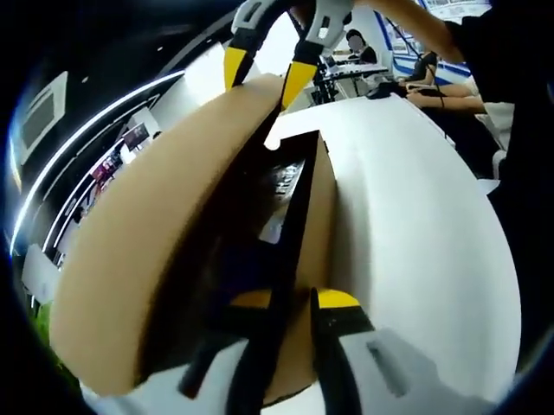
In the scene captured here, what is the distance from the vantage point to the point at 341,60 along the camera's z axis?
1.06 metres

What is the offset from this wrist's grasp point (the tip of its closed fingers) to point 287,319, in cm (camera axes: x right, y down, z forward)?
(0.1, 0.9, -3.9)

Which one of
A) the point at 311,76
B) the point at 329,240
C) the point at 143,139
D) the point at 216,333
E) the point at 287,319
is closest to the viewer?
the point at 216,333

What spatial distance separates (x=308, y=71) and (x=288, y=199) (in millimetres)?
126

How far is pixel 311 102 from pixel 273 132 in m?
2.16

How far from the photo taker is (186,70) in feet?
10.23

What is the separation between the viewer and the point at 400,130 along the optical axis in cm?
32.9

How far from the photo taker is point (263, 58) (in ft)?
9.90

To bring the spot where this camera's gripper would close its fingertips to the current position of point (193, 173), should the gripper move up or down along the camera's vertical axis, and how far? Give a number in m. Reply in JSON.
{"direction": "up", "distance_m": 0.064}

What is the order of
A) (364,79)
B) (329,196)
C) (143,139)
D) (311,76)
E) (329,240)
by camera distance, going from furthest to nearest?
(143,139) > (364,79) > (329,196) > (329,240) > (311,76)

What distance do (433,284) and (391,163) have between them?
0.692ft

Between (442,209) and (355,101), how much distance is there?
21.81 inches

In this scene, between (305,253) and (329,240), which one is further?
(329,240)

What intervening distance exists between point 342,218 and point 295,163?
0.335 feet

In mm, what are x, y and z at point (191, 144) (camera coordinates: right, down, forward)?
(-44, -29, 69)

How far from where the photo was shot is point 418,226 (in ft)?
0.59

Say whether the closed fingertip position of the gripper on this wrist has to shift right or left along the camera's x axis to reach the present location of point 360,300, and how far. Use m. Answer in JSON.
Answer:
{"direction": "right", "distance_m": 0.074}

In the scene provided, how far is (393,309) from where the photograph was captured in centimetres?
13.6

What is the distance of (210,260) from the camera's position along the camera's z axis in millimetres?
154

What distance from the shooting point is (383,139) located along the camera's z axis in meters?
0.33

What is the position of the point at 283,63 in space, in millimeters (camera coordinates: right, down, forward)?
(-141, -3280, 3097)

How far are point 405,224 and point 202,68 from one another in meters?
5.25

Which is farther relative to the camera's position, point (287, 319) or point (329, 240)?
point (329, 240)

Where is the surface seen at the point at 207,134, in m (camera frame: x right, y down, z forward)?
(-0.040, -0.037, 0.076)

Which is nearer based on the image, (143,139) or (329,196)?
(329,196)

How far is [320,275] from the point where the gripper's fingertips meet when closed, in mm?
40

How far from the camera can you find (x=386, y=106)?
1.451ft
